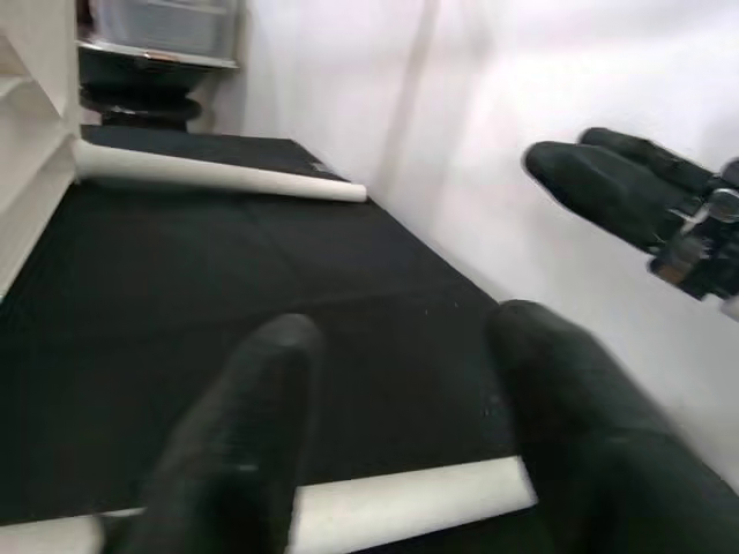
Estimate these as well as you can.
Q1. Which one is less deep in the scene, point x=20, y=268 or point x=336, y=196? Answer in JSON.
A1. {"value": "point x=20, y=268"}

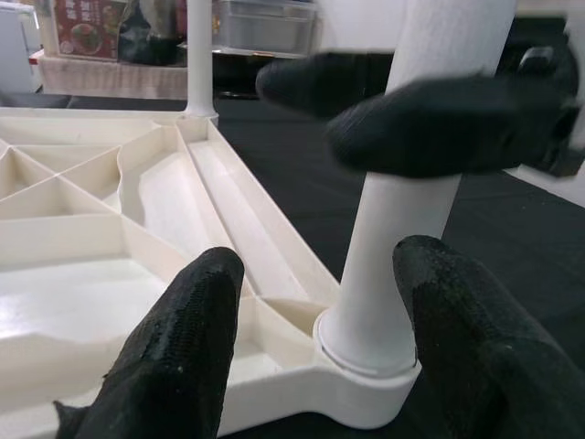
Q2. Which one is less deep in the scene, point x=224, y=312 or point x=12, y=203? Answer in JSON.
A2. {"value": "point x=224, y=312"}

